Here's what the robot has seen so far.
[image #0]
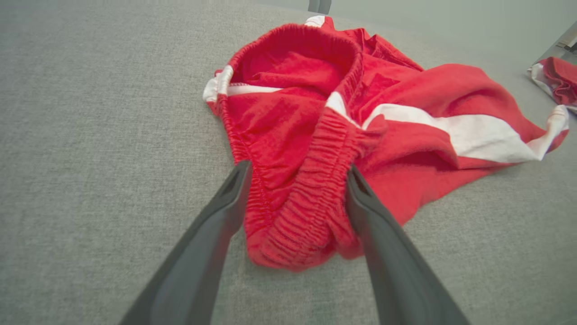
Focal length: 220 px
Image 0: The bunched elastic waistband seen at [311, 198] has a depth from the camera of 0.098 m.
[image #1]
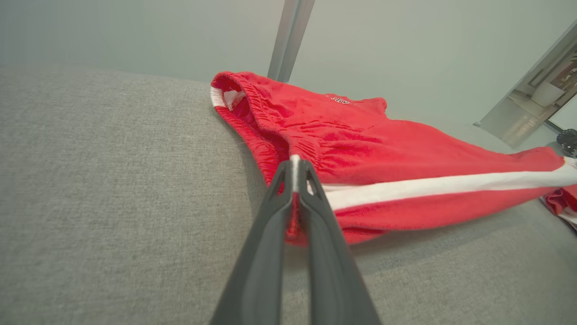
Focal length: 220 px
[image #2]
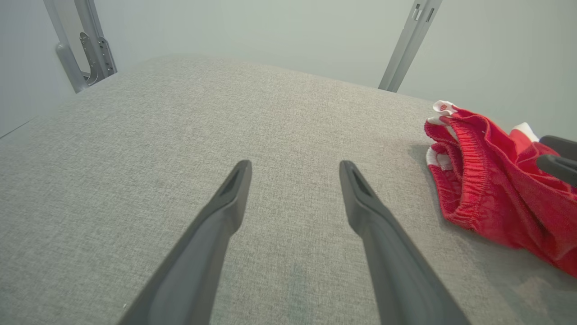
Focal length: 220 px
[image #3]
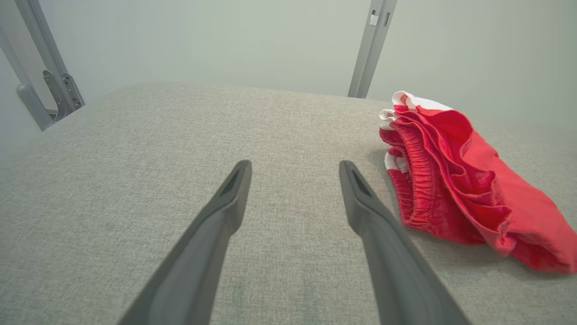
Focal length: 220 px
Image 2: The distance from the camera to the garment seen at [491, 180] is 0.170 m.
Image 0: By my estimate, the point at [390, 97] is 0.164 m from the camera.
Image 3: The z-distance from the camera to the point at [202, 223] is 0.070 m.
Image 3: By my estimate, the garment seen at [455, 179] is 0.162 m from the camera.
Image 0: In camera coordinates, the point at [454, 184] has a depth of 0.167 m.
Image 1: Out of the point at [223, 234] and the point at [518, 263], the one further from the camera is the point at [518, 263].
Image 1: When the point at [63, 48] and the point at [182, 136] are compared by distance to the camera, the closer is the point at [182, 136].
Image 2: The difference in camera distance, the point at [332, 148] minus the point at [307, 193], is 0.050 m.
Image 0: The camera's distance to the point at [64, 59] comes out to 0.177 m.
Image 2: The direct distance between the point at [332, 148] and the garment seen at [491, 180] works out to 0.138 m.
